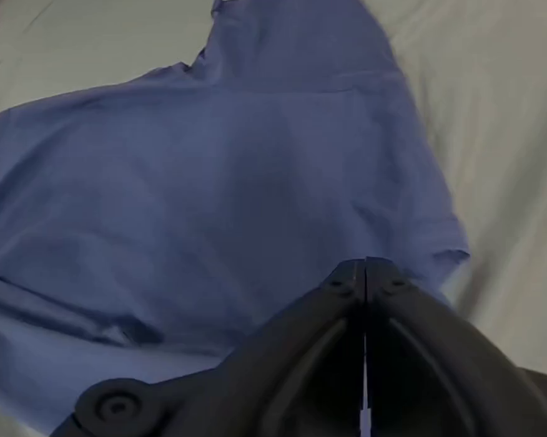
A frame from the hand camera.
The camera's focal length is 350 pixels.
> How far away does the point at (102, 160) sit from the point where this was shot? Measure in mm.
328 mm
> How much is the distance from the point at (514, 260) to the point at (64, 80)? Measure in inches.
20.5 in
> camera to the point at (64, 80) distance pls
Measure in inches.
15.9 in
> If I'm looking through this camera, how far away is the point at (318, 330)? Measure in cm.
8.1 cm
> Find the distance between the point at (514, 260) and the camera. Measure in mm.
191 mm
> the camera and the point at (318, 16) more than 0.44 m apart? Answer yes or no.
no
